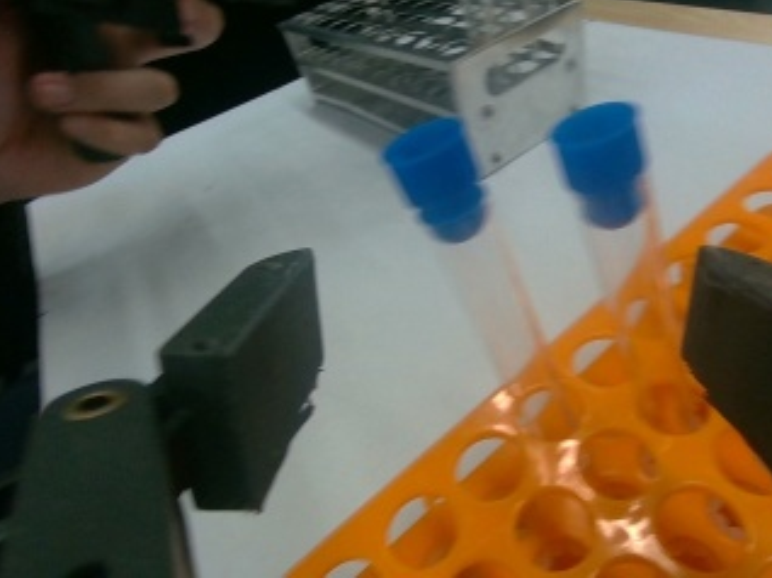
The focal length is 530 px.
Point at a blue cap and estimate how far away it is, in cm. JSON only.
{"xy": [428, 156], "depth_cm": 9.0}
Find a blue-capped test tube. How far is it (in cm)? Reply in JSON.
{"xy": [595, 137], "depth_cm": 9.1}
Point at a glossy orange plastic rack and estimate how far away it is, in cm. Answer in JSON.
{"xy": [617, 491], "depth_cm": 13.0}
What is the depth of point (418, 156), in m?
0.09
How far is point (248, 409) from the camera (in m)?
0.07
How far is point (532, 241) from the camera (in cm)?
27.6
